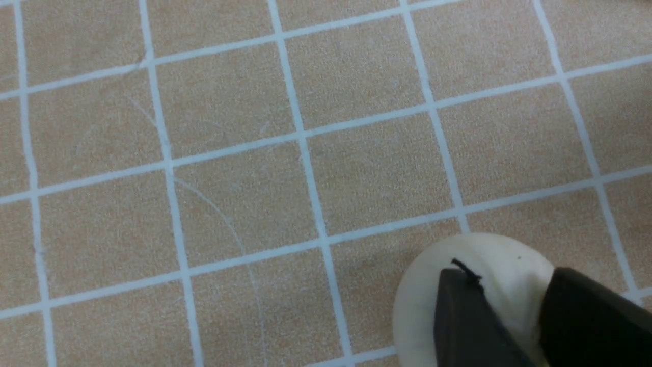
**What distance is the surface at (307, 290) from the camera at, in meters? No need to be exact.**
0.15

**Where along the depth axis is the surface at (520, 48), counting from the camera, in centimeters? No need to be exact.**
17

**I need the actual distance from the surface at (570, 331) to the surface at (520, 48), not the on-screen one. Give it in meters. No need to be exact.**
0.11

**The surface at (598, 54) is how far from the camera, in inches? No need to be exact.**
7

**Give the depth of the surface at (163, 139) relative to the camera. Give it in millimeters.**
166

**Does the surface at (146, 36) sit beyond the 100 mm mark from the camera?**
Yes.

